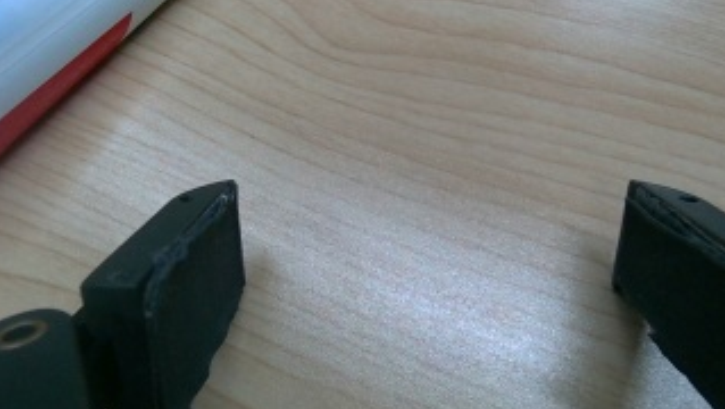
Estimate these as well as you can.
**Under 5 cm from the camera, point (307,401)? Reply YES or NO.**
NO.

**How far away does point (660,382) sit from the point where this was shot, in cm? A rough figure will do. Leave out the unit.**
9

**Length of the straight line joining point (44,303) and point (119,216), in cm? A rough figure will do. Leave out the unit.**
2

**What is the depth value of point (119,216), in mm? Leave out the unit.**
116

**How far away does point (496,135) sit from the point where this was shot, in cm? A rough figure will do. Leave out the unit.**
12

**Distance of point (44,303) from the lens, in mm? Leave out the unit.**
108

